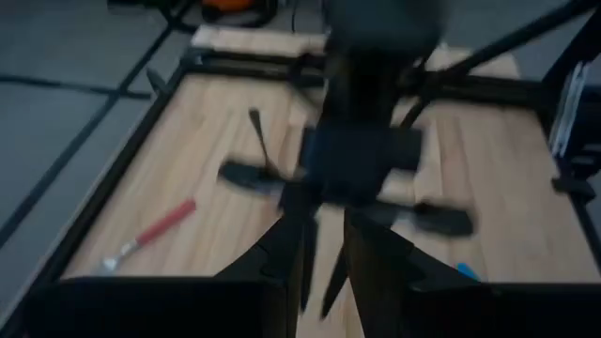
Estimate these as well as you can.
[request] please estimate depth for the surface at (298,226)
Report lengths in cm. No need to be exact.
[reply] Roughly 9 cm.
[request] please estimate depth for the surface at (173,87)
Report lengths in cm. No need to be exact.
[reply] Roughly 62 cm.
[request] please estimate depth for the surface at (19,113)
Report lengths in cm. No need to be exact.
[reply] Roughly 180 cm.
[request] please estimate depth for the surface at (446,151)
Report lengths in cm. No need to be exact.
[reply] Roughly 53 cm.
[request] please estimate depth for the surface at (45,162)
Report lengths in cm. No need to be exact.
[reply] Roughly 158 cm.
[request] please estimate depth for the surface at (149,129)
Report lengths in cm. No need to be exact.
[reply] Roughly 56 cm.
